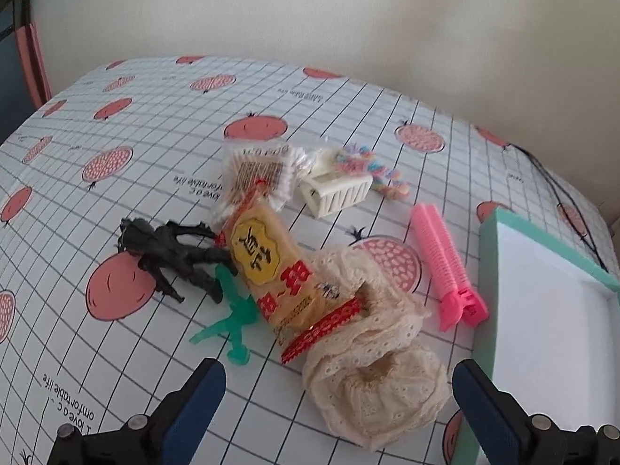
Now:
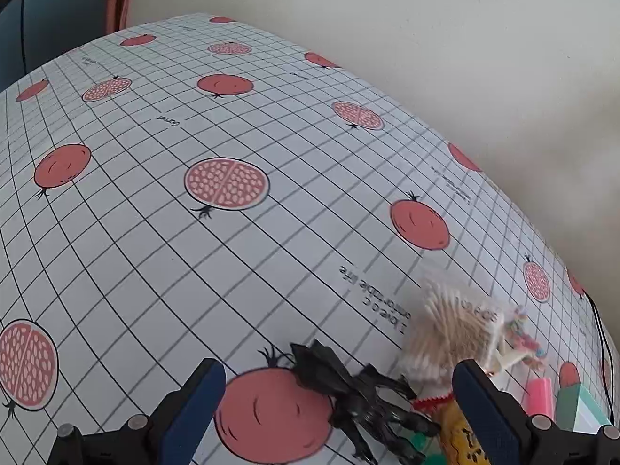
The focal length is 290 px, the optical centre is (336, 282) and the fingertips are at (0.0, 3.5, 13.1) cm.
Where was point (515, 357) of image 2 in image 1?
[344, 182]
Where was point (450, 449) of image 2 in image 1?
[237, 265]
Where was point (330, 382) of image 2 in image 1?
[135, 237]
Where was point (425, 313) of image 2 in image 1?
[226, 174]
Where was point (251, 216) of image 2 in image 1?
[119, 174]
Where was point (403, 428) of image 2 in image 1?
[201, 262]
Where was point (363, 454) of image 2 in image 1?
[166, 290]
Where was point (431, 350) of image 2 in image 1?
[227, 196]
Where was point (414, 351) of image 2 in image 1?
[216, 203]
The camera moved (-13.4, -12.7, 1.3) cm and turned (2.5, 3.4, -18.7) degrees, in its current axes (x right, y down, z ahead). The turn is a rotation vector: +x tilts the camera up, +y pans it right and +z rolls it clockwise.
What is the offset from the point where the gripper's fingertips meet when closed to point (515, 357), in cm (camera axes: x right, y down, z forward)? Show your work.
Match in image 1: (344, 182)
Lens distortion: too large to triangulate
Estimated depth ≈ 20.4 cm
Right of the camera ≈ 15.0 cm
Down from the camera ≈ 6.3 cm
From the fingertips = (right, down, depth) - fingertips = (15.0, 6.3, 20.4) - (0.0, 3.5, 13.1) = (15.0, 2.8, 7.3) cm
Between the fingers? no
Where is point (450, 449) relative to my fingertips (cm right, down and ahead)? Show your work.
Match in image 1: (237, 265)
Lens distortion: too large to triangulate
Estimated depth ≈ 14.9 cm
Right of the camera ≈ 7.1 cm
Down from the camera ≈ 10.4 cm
From the fingertips = (right, down, depth) - fingertips = (7.1, 10.4, 14.9) - (0.0, 3.5, 13.1) = (7.1, 6.9, 1.8) cm
Between the fingers? no
